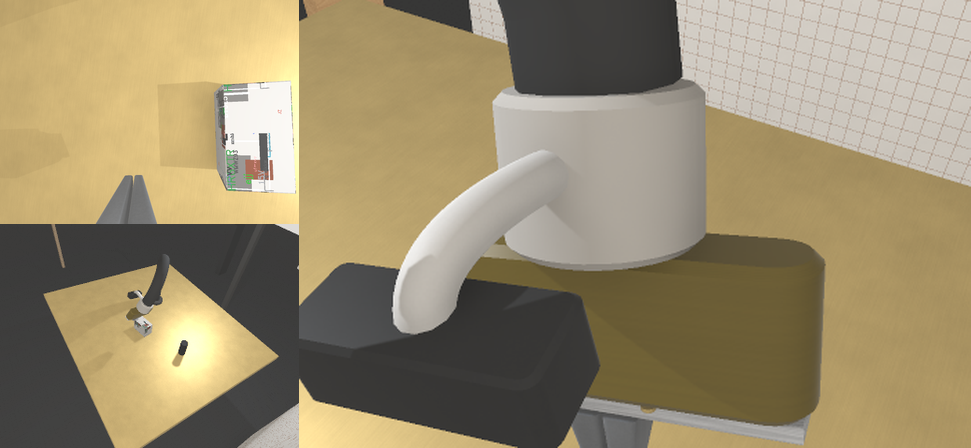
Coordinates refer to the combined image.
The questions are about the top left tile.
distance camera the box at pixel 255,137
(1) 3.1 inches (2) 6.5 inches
(2)
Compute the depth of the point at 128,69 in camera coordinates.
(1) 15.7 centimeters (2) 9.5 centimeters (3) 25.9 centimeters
(3)
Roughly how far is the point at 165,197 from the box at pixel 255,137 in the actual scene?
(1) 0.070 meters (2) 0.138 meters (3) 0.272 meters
(2)
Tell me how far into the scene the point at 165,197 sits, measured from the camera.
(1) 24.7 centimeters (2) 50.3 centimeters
(1)
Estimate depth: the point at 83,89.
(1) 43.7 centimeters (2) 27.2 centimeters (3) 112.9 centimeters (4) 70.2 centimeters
(2)
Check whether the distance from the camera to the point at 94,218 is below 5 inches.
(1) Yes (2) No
(2)
